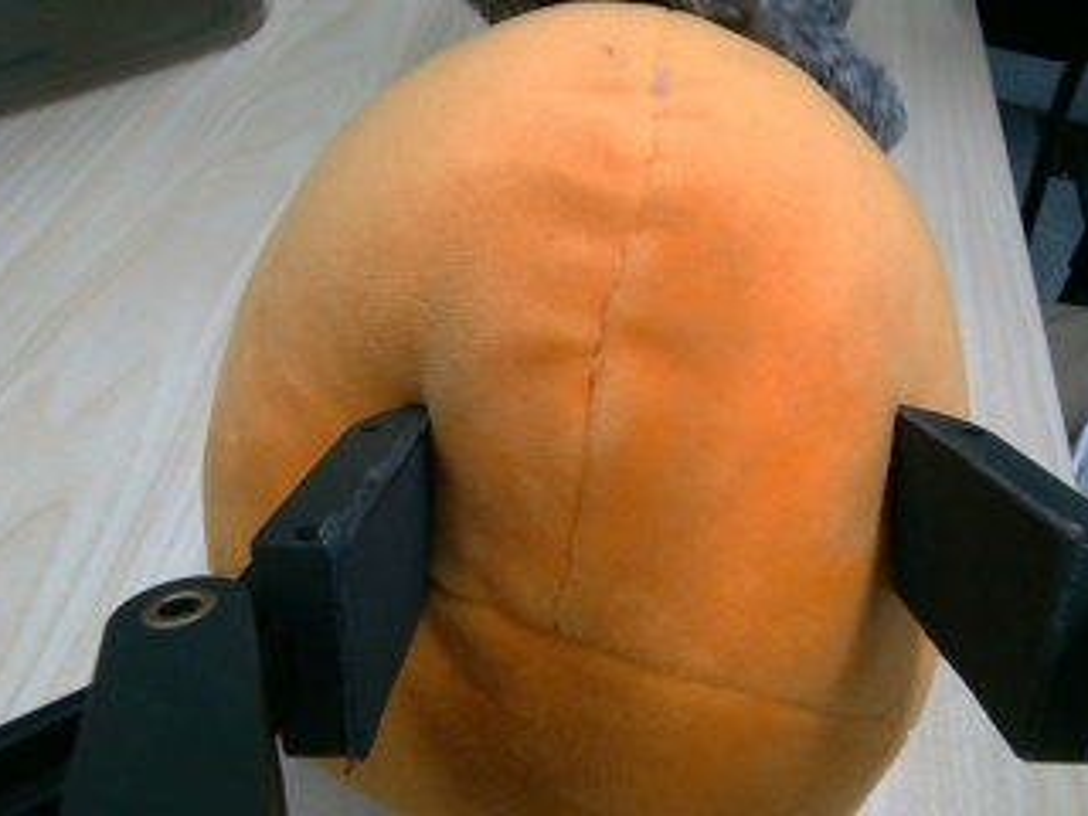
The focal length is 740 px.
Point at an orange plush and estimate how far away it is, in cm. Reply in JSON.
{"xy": [603, 253], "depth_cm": 8.3}
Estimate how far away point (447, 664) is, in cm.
8.8
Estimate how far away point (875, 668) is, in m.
0.090
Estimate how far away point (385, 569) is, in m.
0.074
